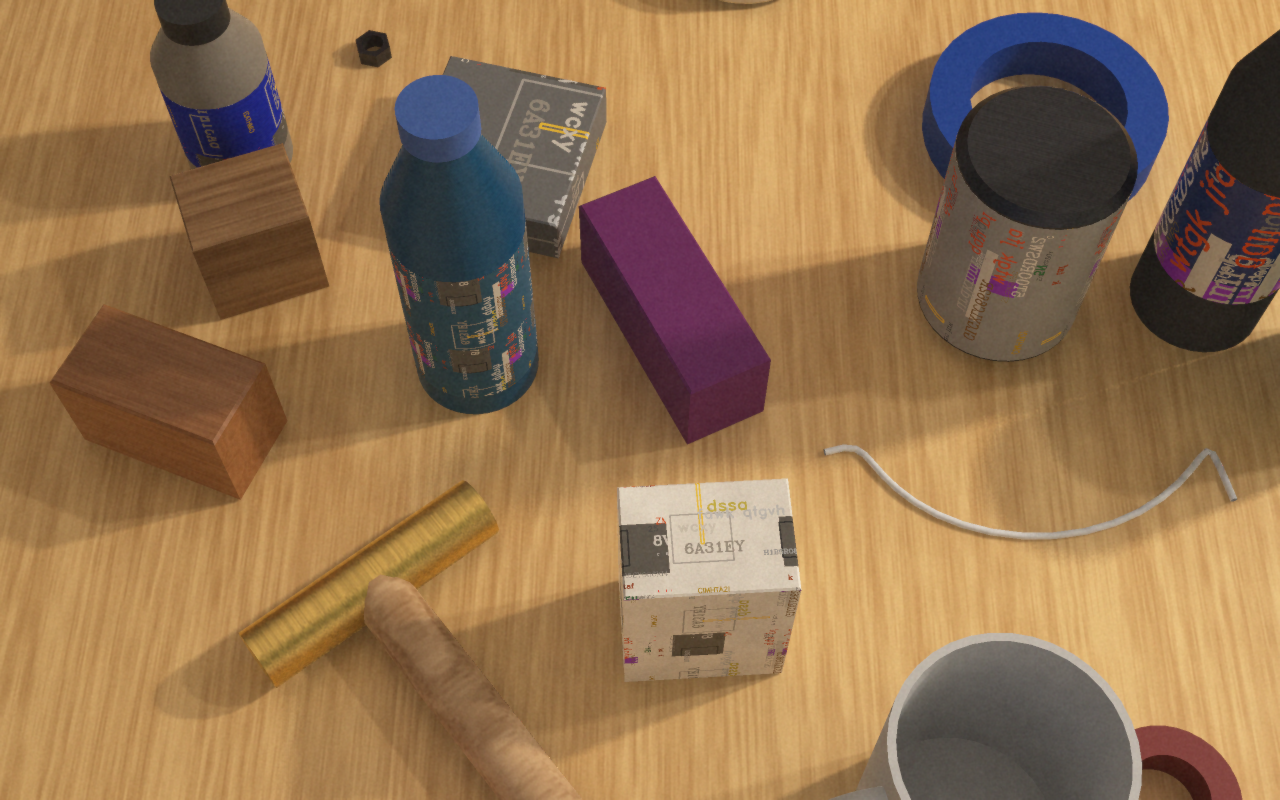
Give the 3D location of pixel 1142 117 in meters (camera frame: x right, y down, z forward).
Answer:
(0.242, -0.136, 0.762)

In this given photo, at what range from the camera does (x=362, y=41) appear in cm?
80.4

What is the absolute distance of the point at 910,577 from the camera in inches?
26.27

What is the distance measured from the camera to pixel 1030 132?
25.46 inches

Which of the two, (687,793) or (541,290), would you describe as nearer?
(687,793)

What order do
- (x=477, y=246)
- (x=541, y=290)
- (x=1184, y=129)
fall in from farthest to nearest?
(x=1184, y=129) → (x=541, y=290) → (x=477, y=246)

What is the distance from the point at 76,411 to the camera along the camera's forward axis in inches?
26.40

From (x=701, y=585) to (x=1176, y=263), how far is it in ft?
0.895

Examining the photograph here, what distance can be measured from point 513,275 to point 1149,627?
300 millimetres

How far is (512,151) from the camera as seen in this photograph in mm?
746

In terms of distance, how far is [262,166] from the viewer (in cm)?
70.4

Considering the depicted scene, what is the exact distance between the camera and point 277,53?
2.661 feet

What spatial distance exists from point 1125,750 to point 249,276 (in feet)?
1.382

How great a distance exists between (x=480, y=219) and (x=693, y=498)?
132mm

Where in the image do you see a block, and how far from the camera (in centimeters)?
(249, 231), 68.7 centimeters

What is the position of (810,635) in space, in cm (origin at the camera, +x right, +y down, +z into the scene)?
(7.1, 9.7, 65.4)

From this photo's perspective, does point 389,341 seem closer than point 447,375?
No

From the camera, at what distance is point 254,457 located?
2.235ft
